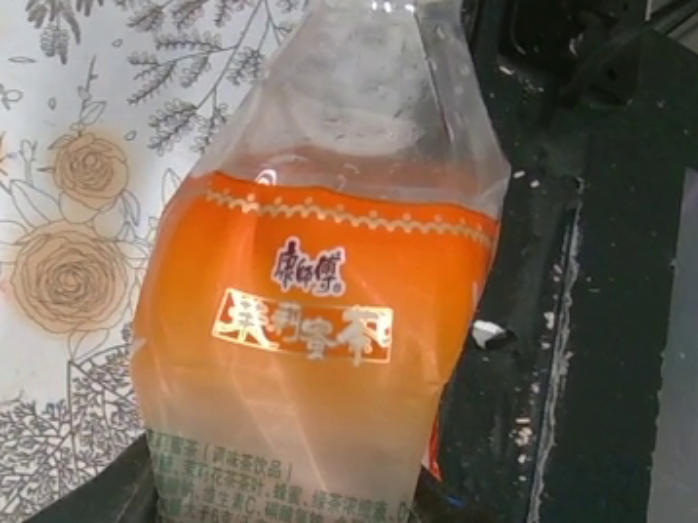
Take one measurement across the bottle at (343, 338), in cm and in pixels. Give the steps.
Actual span ≈ 4.4 cm
Edge pixels: (138, 300), (455, 359)
Span in the image = √((455 - 138)² + (359 - 300)²) = 322 px
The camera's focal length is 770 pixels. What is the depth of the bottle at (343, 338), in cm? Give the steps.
Depth = focal length × actual span / span in the image = 770 × 4.4 / 322 = 10.5 cm
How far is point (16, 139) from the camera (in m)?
0.27
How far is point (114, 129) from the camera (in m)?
0.28
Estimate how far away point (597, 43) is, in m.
0.35
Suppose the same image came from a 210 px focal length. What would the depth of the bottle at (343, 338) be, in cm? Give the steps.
Depth = focal length × actual span / span in the image = 210 × 4.4 / 322 = 2.9 cm
